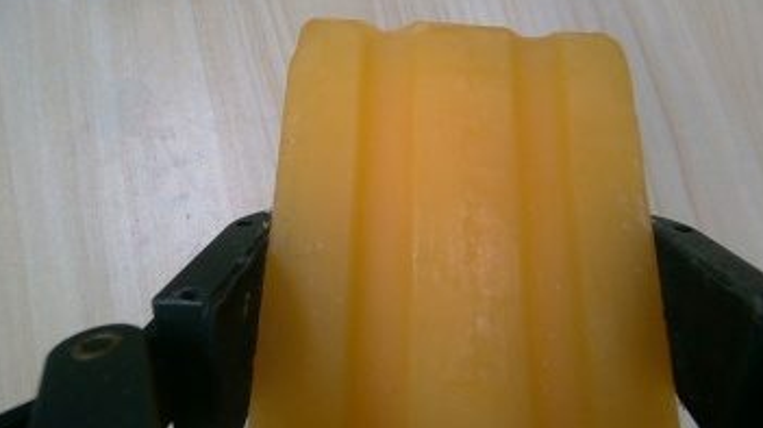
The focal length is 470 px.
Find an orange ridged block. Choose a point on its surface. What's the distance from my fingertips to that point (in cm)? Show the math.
Where the fingertips would meet: at (445, 229), depth ≈ 11.2 cm
Orange ridged block: at (461, 335), depth ≈ 6.9 cm
Ahead = object depth - fingertip depth = 6.9 - 11.2 = -4.3 cm
Right of the fingertips ≈ -0.1 cm
Down from the fingertips ≈ 1.3 cm
Straight-line distance = sqrt(ahead^2 + right^2 + down^2) = sqrt((-4.3)^2 + (-0.1)^2 + 1.3^2) = 4.5 cm
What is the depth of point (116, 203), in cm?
18.9
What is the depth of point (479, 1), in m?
0.21
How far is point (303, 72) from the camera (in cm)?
8.5
